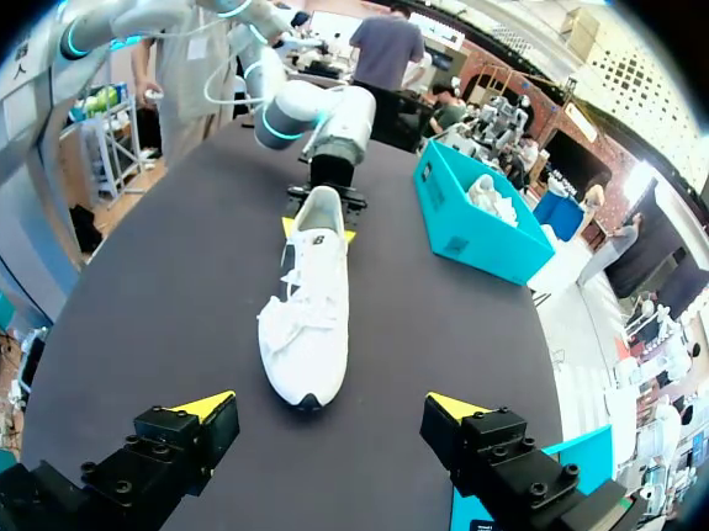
Width across the shoe at [302, 327], please.
Answer:
4 inches
Depth reading at the shoe at [302, 327]?
Answer:
11 inches
Please give distance of the shoe at [302, 327] from the shoebox at [466, 234].
Answer:
15 inches
camera to the shoebox distance pls
Answer:
18 inches
